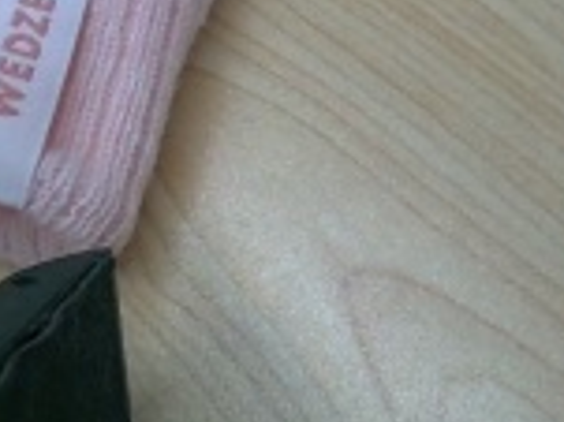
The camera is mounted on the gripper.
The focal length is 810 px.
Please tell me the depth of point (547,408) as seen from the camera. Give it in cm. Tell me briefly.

Close to 9.6 centimeters.

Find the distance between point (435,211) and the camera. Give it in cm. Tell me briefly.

Around 11.2 centimeters.

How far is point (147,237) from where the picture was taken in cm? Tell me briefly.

11.6 centimeters, roughly.

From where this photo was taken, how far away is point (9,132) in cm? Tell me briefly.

Estimated at 10.1 centimeters.

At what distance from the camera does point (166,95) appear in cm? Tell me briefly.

Looks like 11.5 centimeters.

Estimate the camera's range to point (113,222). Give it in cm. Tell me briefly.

10.7 centimeters from the camera.

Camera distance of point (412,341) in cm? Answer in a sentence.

It's roughly 10.3 centimeters from the lens.

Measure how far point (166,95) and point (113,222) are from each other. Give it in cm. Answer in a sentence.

The distance is about 2.0 centimeters.

